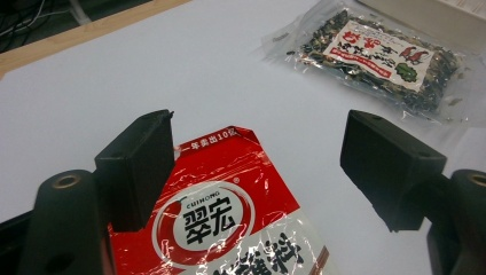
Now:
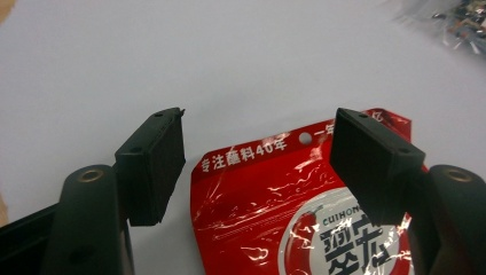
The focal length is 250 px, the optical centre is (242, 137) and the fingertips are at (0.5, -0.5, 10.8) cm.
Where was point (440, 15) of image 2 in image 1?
[291, 51]
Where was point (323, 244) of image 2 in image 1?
[185, 220]
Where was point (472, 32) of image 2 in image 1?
[315, 60]
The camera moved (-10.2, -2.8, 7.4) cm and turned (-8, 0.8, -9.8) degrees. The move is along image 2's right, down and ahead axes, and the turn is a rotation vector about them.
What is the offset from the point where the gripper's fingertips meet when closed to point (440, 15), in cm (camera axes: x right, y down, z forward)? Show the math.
Match in image 1: (291, 51)
Lens distortion: small
With the camera's turn undone = (291, 51) rotated by (8, -0.8, 9.8) degrees = (308, 20)
Shift in x = 308 - 440 = -132 px
Pixels from centre = 308 - 242 = 66 px
Depth = (focal length * move right - pixels from centre * move ahead) / shift = (250 * (-10.2) - 66 * 7.4) / (-132) = (-2550 - 488.4) / (-132) = -3038.4 / (-132) = 23.0 cm
Right of the camera ≈ 18.4 cm
Down from the camera ≈ -11.4 cm
Offset = (right, down, depth) - fingertips = (18.4, -11.4, 23.0) - (0.5, -0.5, 10.8) = (17.9, -10.9, 12.2) cm
Would closing now pinch that exact spot? no
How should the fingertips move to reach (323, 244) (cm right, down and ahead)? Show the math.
Match in image 1: (185, 220)
Lens distortion: small
With the camera's turn undone = (185, 220) rotated by (8, -0.8, 9.8) degrees = (173, 172)
Shift in x = 173 - 323 = -150 px
Pixels from centre = 173 - 242 = -69 px
Depth = (focal length * move right - pixels from centre * move ahead) / shift = (250 * (-10.2) - (-69) * 7.4) / (-150) = (-2550 - (-510.6)) / (-150) = -2039.4 / (-150) = 13.6 cm
Right of the camera = (x - centre x) * depth / focal length = (323 - 242) * 13.6 / 250 = 4.4 cm
Down from the camera = (y - centre y) * depth / focal length = (244 - 137) * 13.6 / 250 = 5.8 cm
Offset = (right, down, depth) - fingertips = (4.4, 5.8, 13.6) - (0.5, -0.5, 10.8) = (3.9, 6.3, 2.8) cm
Would closing now pinch that exact spot? no
